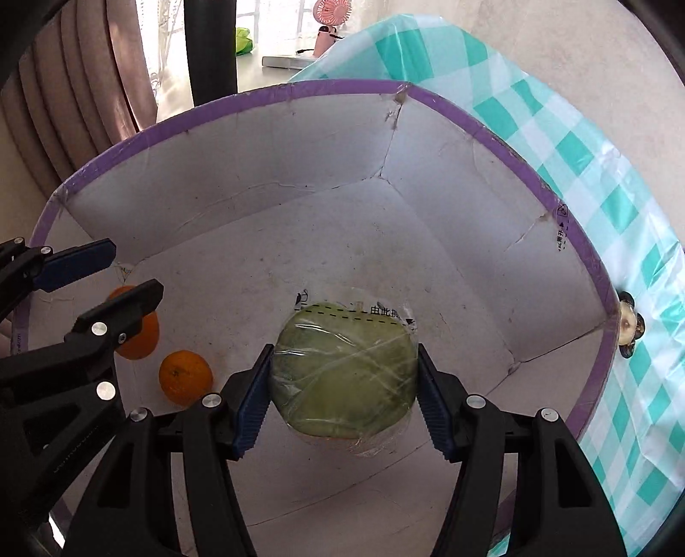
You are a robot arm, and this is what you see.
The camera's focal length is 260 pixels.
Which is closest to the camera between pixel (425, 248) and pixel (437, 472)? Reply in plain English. I'd say pixel (437, 472).
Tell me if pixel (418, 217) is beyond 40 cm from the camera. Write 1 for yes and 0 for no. 0
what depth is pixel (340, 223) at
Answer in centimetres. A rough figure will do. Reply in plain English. It's 24 cm away.
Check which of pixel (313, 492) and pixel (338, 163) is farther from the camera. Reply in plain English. I think pixel (338, 163).
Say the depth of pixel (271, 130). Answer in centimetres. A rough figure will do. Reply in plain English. About 17 cm.
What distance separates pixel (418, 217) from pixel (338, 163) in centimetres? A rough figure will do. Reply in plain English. Somewhere around 9 cm.
